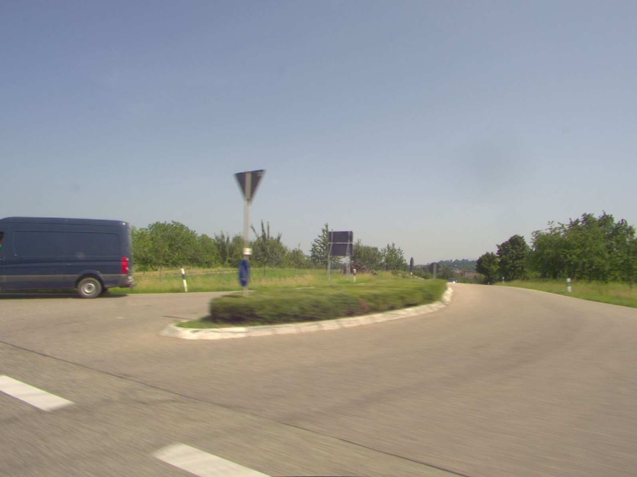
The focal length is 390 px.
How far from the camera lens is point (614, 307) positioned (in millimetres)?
15376

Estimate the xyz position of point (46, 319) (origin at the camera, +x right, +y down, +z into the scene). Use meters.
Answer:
(-5.65, 1.62, 8.09)

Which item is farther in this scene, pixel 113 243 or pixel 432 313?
pixel 113 243

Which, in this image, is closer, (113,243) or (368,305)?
(368,305)

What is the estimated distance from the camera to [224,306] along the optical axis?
25.0 ft

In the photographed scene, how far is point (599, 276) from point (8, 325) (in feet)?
156

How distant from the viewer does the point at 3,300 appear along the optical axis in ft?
35.3

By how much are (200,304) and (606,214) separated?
251 feet

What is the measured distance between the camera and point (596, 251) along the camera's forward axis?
46.1 meters

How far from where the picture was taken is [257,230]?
111ft

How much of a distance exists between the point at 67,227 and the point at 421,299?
38.1 ft

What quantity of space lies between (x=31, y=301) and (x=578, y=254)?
48.2 m

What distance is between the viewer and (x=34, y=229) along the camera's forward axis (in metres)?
12.6

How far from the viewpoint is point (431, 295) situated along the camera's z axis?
38.9 ft

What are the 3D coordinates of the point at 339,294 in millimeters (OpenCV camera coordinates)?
(502, 1293, 9280)

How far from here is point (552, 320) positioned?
989 centimetres

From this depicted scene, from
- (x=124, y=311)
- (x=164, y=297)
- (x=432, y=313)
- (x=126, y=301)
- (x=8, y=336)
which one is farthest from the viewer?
(x=164, y=297)

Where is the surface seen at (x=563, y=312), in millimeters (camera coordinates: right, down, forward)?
(7542, 2195, 12015)

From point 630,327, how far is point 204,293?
41.6 ft

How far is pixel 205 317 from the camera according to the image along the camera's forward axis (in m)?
8.09

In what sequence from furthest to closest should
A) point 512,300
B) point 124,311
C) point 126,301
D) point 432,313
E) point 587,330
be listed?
1. point 512,300
2. point 126,301
3. point 432,313
4. point 124,311
5. point 587,330

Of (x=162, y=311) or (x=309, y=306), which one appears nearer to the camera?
(x=309, y=306)

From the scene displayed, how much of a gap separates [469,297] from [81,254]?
14375 mm
